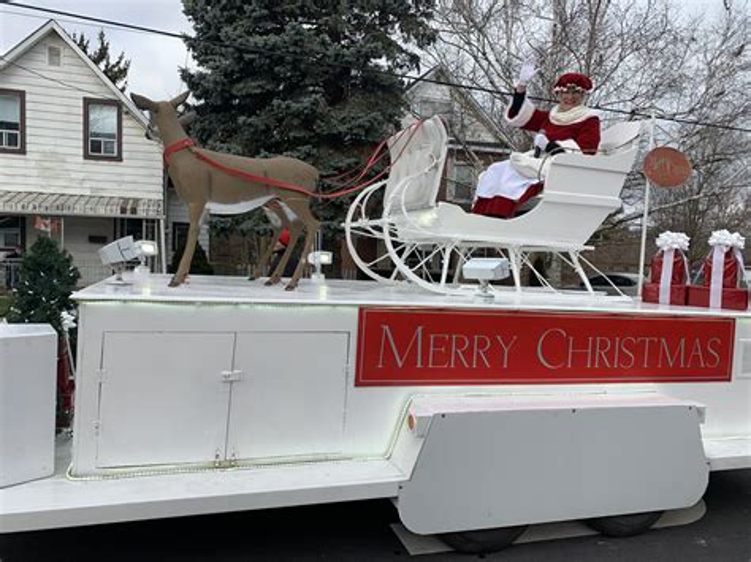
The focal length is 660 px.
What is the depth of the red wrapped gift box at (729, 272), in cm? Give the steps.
Opposite edges: (702, 272), (743, 272)
Physical size ≈ 29.1 cm
Apparent size = 743 - 702 = 41 px
Depth = focal length * physical size / apparent size = 660 * 29.1 / 41 = 468.4 cm
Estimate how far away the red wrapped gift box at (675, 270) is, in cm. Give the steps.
Opposite edges: (649, 267), (686, 267)
Physical size ≈ 28.3 cm
Apparent size = 686 - 649 = 37 px
Depth = focal length * physical size / apparent size = 660 * 28.3 / 37 = 504.8 cm
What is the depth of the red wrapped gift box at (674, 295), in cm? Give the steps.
Opposite edges: (641, 292), (687, 295)
Physical size ≈ 34.4 cm
Apparent size = sqrt((687 - 641)^2 + (295 - 292)^2) = 46 px
Depth = focal length * physical size / apparent size = 660 * 34.4 / 46 = 493.6 cm
